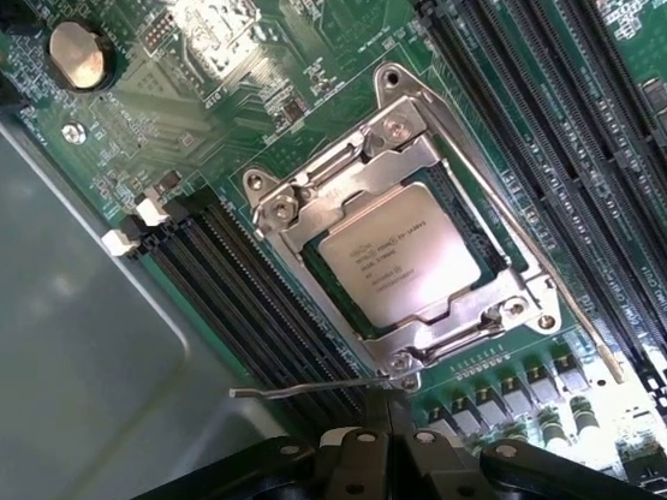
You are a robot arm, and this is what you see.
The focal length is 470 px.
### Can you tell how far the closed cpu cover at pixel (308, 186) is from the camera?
15.3 cm

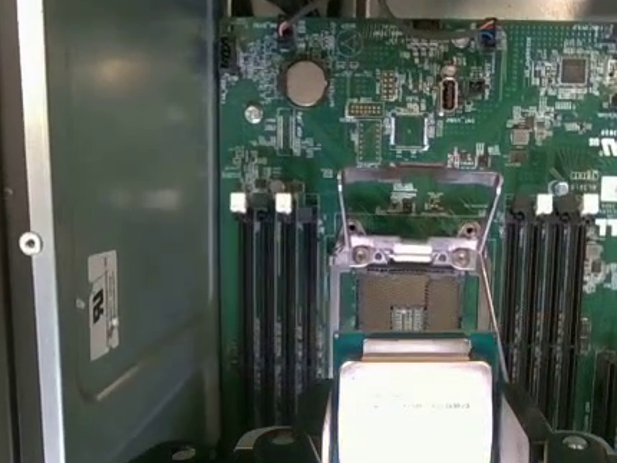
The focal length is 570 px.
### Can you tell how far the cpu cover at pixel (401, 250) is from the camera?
25.5 cm

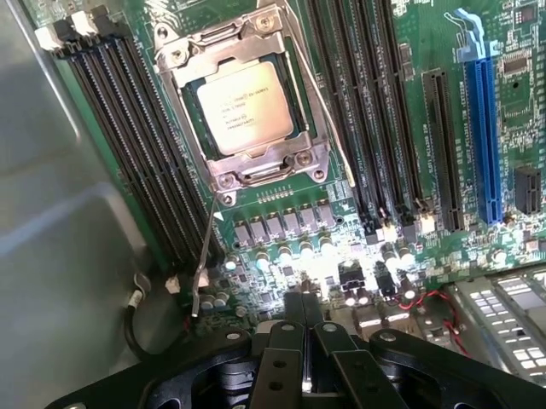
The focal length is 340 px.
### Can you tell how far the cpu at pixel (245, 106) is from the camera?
17.1 cm

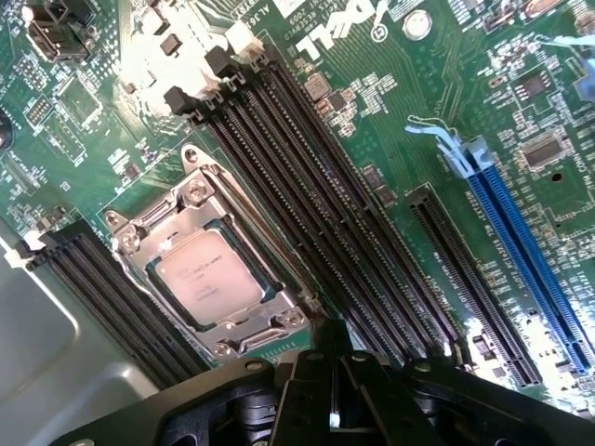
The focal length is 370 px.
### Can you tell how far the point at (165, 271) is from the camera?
16.5 cm

